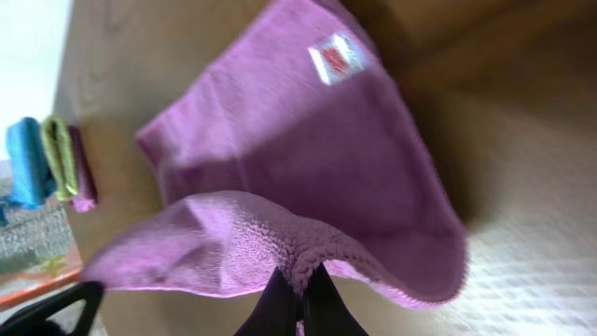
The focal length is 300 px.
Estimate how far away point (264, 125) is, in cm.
20.3
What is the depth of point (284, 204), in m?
0.205
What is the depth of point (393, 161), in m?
0.150
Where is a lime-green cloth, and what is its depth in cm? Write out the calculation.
Pixel: (57, 141)
Opposite edges: (51, 116), (68, 200)
Apparent span = sqrt((68 - 51)^2 + (200 - 116)^2) = 86 px
Real span: about 14.9 cm
Distance = focal length * real span / apparent span = 300 * 14.9 / 86 = 52.0 cm
